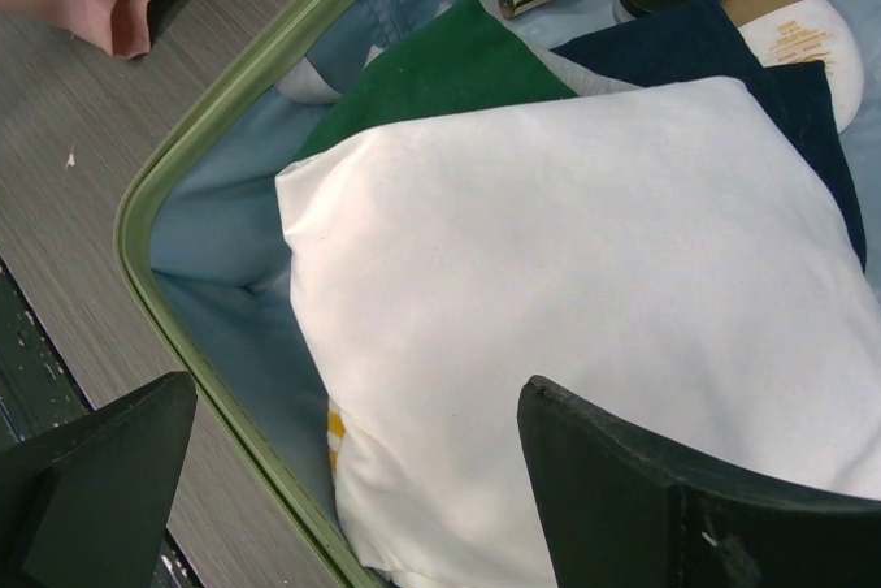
### A crop window starts centred on the image; to move it farther from the white bottle at pixel <803, 33>, should it slide right or left?
left

### The white bottle at pixel <803, 33> gets reached by a sideways scan starting at the image centre if the scan goes which way, left or right?
right

